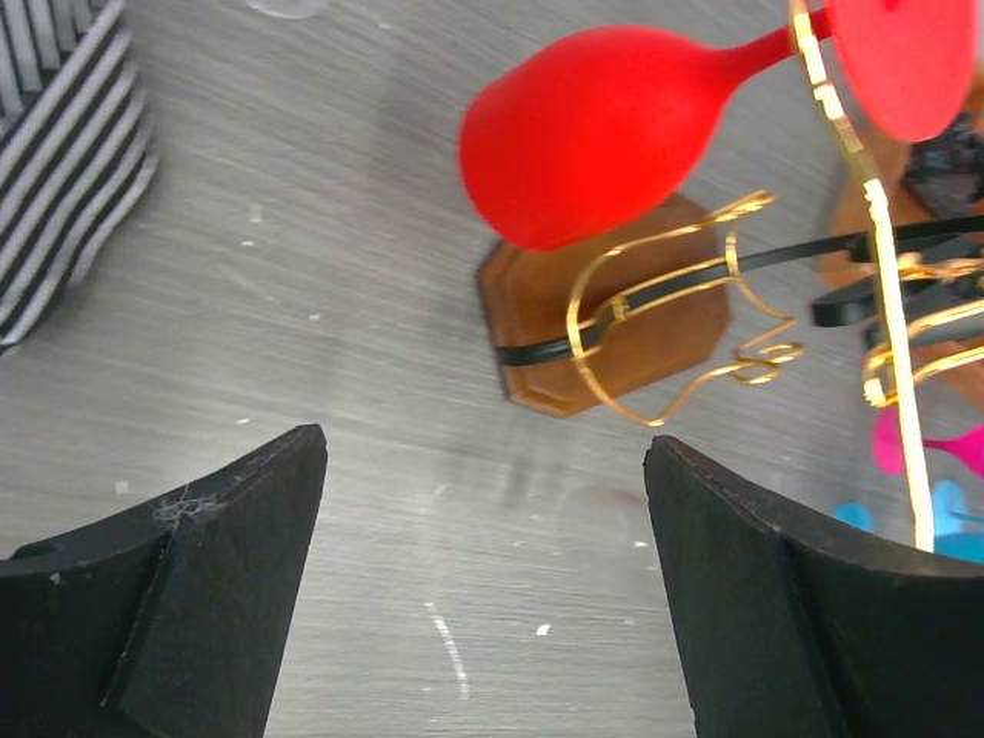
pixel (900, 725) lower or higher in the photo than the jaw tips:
lower
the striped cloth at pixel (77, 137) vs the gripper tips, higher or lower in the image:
higher
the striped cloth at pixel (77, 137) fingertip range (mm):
267
